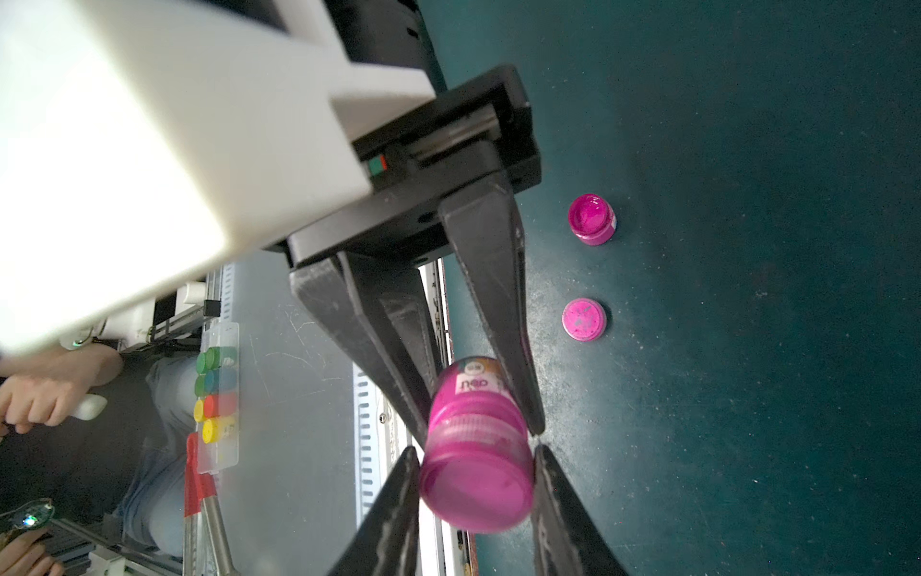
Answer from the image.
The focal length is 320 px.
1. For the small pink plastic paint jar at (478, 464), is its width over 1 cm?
yes
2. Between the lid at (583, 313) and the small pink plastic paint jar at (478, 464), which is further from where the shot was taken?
the lid
